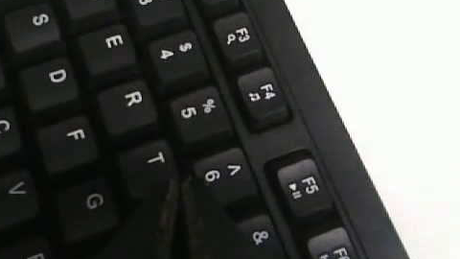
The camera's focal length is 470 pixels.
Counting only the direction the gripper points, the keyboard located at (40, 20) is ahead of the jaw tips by 1.6 inches.
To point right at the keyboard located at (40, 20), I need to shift 1.6 inches to the left and 1.9 inches up.
